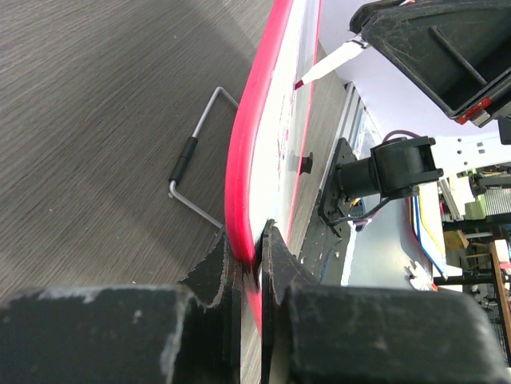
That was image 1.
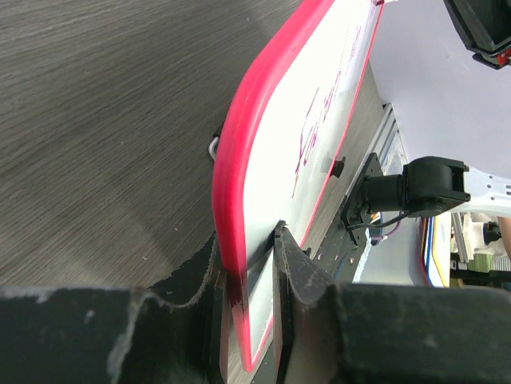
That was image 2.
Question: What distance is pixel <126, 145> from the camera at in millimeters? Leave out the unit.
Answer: 225

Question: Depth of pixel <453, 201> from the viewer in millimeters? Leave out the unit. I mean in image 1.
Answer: 1356

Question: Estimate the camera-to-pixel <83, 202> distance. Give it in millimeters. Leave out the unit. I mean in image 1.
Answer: 222

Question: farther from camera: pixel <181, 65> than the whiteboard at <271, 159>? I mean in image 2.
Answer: Yep.

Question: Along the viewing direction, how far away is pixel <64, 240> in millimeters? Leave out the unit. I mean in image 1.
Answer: 208

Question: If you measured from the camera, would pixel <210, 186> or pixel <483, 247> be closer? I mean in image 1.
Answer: pixel <210, 186>

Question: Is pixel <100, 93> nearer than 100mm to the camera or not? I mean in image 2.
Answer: Nope.

